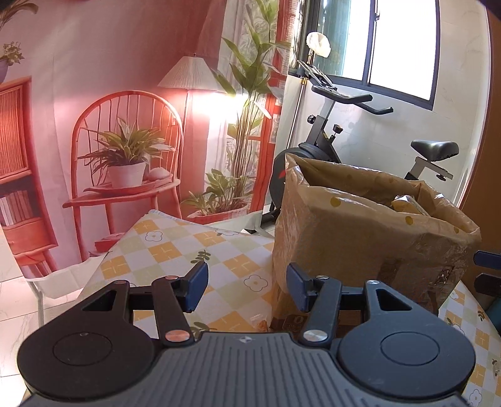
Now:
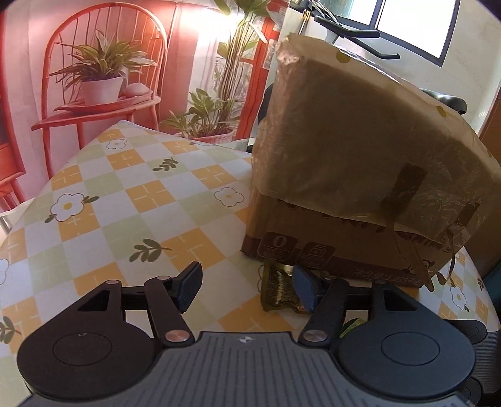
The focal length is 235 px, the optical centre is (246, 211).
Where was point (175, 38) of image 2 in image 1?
[189, 123]
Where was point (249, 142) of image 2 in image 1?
[263, 212]
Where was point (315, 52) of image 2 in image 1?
[317, 201]
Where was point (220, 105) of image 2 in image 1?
[234, 182]
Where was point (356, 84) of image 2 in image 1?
[345, 220]
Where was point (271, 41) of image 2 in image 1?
[275, 116]
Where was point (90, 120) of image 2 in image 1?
[118, 201]
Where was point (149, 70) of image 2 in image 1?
[169, 155]
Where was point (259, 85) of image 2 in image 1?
[268, 159]
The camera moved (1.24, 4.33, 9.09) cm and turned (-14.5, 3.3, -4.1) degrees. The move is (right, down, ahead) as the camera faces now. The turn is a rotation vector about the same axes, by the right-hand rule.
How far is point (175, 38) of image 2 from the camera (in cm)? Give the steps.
Same point in image 1: (189, 123)
Lens distortion: too large to triangulate
Estimated depth ~ 57.8 cm
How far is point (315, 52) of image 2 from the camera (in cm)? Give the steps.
Same point in image 1: (317, 201)
Lens distortion: too large to triangulate
Estimated depth ~ 12.3 cm
